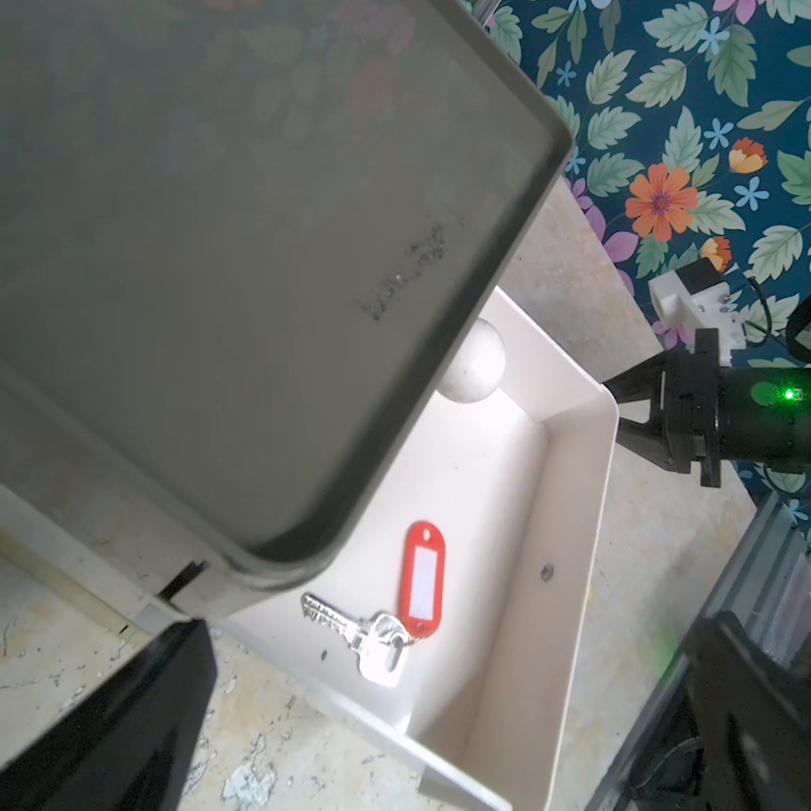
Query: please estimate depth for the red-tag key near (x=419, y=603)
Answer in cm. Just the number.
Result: 23.8
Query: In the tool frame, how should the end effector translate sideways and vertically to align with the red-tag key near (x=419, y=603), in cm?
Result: left by 1.9, down by 11.6
